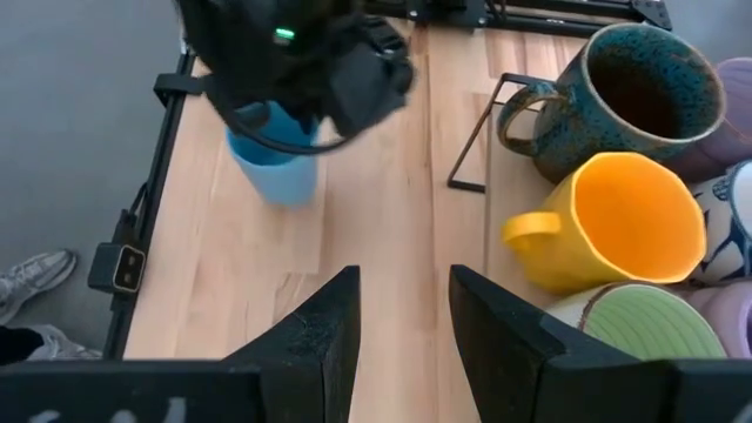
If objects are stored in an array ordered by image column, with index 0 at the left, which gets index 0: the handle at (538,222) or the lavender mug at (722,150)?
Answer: The handle.
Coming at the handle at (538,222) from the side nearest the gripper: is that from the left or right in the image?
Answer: Left.
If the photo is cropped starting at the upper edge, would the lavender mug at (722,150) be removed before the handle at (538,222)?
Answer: Yes.
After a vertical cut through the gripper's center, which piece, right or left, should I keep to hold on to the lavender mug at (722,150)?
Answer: Right.
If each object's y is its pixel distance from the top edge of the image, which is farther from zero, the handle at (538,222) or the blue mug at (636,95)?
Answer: The handle.
